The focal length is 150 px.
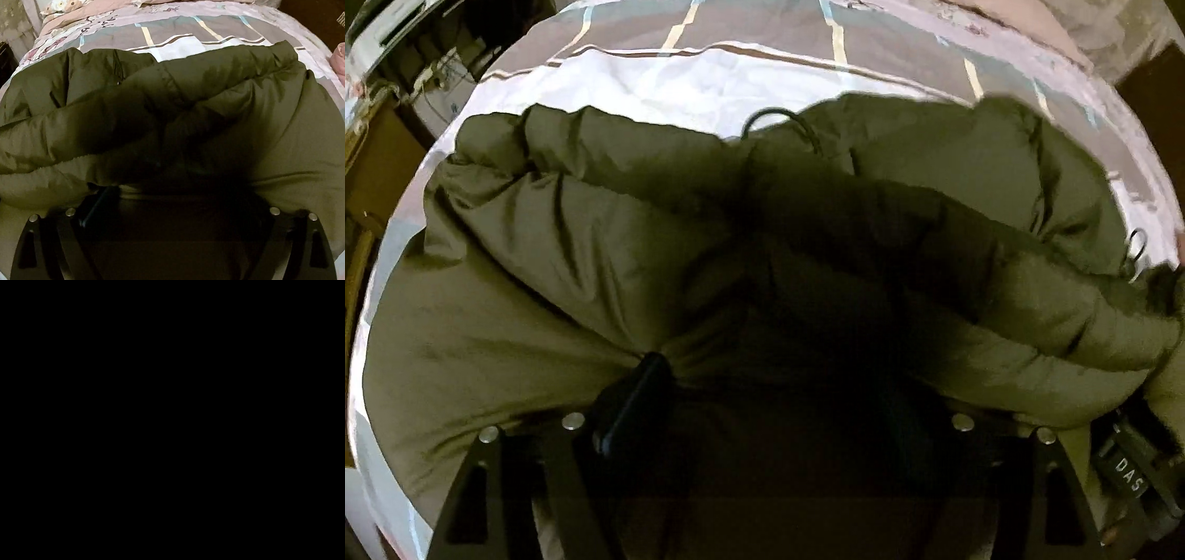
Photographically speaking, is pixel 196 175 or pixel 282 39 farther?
pixel 282 39

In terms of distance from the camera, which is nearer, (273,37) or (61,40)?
(273,37)

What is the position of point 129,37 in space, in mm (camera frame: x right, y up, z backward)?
(-117, 274, -333)

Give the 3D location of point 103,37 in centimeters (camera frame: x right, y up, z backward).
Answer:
(-20.8, 30.8, -35.0)

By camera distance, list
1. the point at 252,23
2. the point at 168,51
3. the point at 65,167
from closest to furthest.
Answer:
the point at 65,167, the point at 168,51, the point at 252,23

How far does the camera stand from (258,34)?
34.3cm

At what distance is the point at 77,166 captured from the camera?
0.273 feet

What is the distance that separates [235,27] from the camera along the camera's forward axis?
35.7 cm

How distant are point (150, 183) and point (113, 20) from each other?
2.144 feet

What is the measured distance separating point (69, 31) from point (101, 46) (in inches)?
16.90

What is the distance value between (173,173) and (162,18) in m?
0.529

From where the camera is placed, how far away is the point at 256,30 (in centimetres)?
35.5

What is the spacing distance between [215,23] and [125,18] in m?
0.349

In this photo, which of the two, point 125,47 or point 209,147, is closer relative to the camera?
point 209,147

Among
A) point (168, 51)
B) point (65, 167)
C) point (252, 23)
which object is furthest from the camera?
point (252, 23)

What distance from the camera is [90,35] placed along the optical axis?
377 millimetres

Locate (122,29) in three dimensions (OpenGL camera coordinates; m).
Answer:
(-0.159, 0.347, -0.369)

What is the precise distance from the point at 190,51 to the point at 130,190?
28.8cm

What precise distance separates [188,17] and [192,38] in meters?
0.203

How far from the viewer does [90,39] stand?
356 mm

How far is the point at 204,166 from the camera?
10.3 centimetres

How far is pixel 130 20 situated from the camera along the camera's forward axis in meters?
0.415

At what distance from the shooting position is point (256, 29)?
14.17 inches
